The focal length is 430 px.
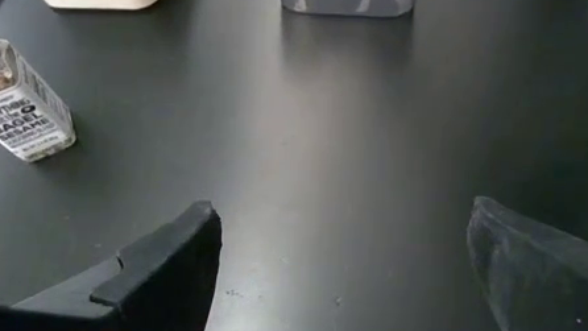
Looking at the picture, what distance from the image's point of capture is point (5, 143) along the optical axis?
31.0 cm

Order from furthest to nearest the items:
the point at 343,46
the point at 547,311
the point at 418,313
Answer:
the point at 343,46, the point at 418,313, the point at 547,311

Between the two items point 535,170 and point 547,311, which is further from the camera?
point 535,170

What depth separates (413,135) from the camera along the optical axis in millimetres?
319

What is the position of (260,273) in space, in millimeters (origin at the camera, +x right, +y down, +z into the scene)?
(-22, 70, 280)

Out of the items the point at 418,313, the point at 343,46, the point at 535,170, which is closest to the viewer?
the point at 418,313

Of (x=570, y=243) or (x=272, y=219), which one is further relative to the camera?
(x=272, y=219)

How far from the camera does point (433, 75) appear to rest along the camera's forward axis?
1.126 ft

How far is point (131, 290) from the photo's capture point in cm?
6.3

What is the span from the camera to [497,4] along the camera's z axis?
1.229 ft

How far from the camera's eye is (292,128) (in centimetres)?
33.1

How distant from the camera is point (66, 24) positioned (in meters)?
0.411

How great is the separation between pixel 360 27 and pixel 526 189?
0.193 m

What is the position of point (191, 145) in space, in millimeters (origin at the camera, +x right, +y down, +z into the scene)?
(-79, -16, 332)

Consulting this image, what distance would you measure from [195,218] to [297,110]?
0.254 metres

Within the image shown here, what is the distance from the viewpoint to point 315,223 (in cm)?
29.3

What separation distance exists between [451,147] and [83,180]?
0.276 metres

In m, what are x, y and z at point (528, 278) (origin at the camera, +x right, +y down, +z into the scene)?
(0.045, 0.022, 0.081)

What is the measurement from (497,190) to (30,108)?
32.7 centimetres

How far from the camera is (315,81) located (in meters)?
0.352

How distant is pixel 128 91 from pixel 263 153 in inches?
5.34

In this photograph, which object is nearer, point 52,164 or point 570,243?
point 570,243

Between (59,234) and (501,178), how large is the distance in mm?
314
